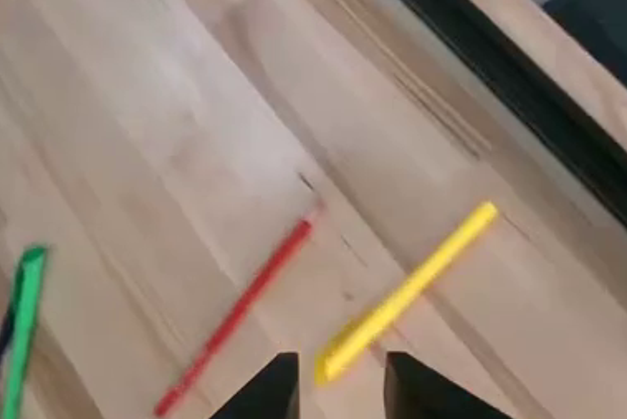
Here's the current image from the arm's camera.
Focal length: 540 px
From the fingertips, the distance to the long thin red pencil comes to 0.22 m.
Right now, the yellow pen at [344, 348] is 0.20 m from the gripper tips.
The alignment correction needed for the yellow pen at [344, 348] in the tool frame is 0.02 m to the right and 0.09 m down.
